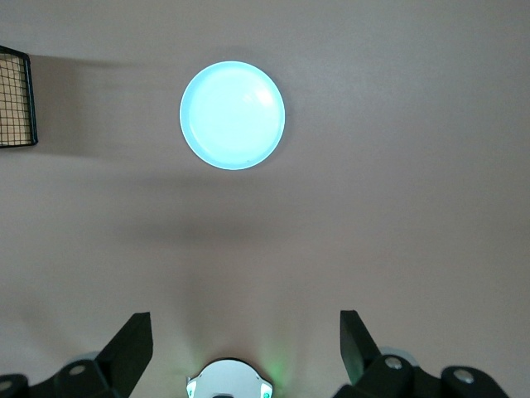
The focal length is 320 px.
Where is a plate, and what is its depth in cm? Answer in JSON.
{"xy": [233, 111], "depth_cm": 56.7}
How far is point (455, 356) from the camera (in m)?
0.68
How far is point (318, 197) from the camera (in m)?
0.61
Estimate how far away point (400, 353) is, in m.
0.68
